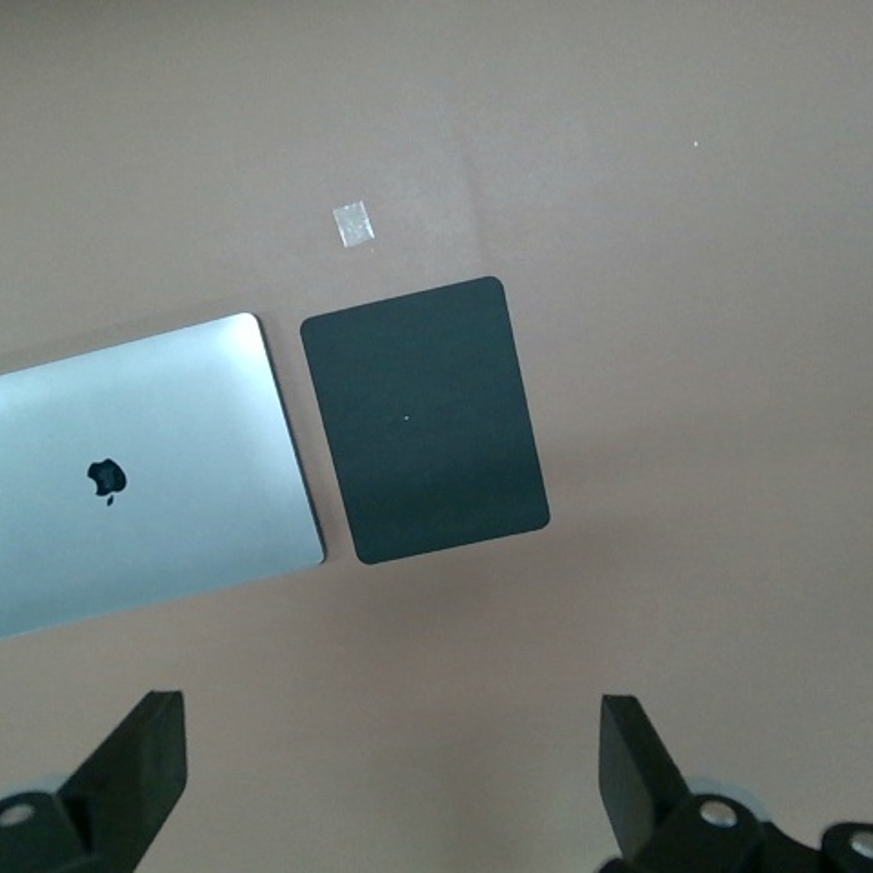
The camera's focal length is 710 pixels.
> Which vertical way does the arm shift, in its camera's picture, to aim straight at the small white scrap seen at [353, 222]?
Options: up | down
up
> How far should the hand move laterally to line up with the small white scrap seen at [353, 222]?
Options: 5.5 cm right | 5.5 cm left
5.5 cm left
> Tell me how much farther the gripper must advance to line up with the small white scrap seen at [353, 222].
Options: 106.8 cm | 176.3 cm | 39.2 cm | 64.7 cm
39.2 cm
